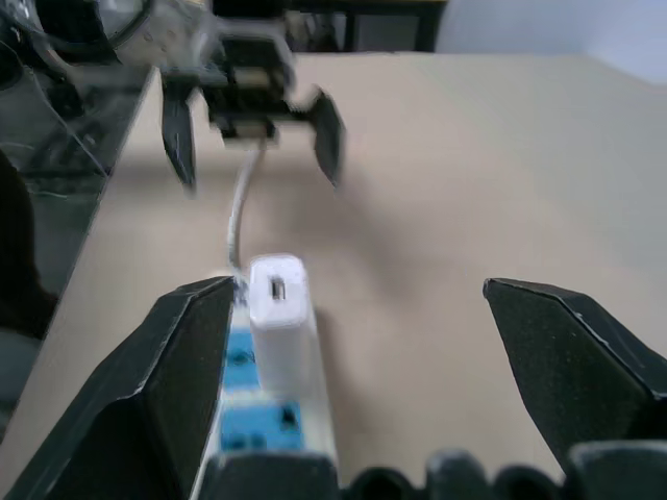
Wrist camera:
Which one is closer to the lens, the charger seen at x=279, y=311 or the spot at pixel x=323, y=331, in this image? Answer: charger seen at x=279, y=311
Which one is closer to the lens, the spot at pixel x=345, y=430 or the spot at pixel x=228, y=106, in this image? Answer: spot at pixel x=345, y=430
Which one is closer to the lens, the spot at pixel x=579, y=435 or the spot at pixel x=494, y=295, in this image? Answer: spot at pixel x=579, y=435
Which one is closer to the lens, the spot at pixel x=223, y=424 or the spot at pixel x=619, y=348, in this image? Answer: spot at pixel x=619, y=348
